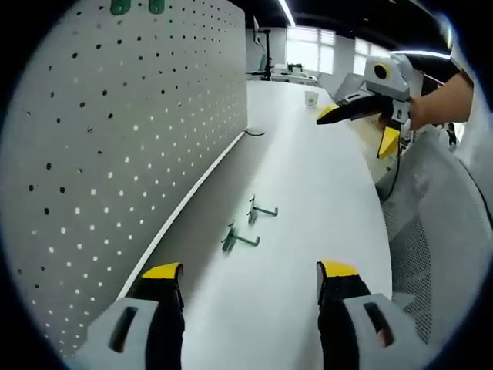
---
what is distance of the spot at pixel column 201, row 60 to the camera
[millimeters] 191 mm
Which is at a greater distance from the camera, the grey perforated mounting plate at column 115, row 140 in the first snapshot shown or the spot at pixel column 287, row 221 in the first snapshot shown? the spot at pixel column 287, row 221 in the first snapshot shown
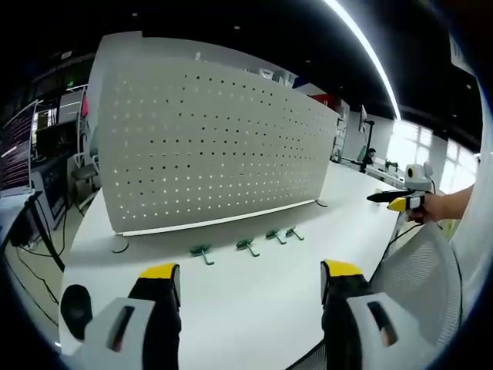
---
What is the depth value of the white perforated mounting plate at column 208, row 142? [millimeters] 319 mm
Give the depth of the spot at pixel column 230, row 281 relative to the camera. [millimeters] 250 mm
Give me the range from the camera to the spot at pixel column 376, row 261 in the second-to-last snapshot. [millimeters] 169 mm
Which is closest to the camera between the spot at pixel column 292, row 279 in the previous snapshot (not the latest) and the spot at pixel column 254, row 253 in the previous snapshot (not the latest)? the spot at pixel column 292, row 279 in the previous snapshot (not the latest)
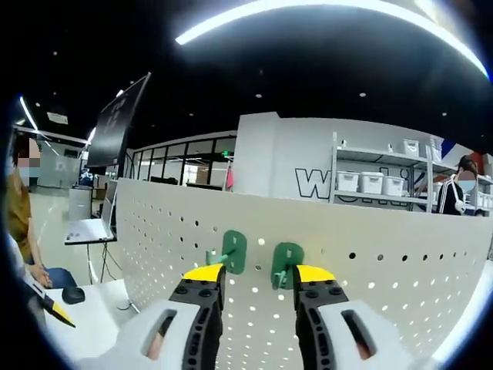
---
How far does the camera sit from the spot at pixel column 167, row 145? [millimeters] 4589 mm
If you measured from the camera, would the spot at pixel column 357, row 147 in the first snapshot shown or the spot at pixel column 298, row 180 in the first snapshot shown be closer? the spot at pixel column 298, row 180 in the first snapshot shown
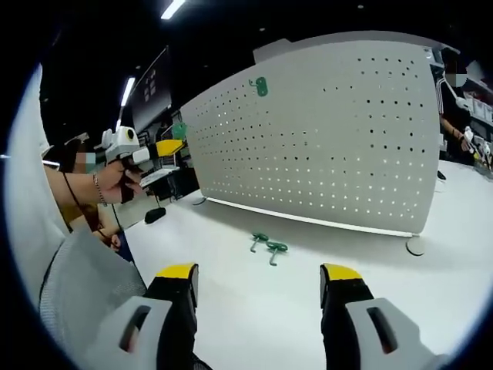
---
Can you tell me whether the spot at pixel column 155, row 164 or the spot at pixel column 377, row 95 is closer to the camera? the spot at pixel column 377, row 95
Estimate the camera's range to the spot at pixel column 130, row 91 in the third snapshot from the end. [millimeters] 193 mm
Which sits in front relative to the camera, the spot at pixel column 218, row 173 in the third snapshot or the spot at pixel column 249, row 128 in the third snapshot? the spot at pixel column 249, row 128 in the third snapshot
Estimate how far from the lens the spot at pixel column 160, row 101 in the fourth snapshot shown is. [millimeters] 617 mm
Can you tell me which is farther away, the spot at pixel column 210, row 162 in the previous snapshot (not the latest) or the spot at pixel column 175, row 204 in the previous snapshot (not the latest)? the spot at pixel column 210, row 162 in the previous snapshot (not the latest)
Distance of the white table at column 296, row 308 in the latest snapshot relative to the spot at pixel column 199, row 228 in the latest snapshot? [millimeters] 338 mm
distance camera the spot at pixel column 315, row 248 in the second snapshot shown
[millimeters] 360 mm
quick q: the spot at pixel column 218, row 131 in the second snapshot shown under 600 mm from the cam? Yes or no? yes
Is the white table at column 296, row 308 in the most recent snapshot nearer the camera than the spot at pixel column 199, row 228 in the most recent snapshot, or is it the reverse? the white table at column 296, row 308 in the most recent snapshot
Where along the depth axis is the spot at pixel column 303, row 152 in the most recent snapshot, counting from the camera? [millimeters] 312 mm
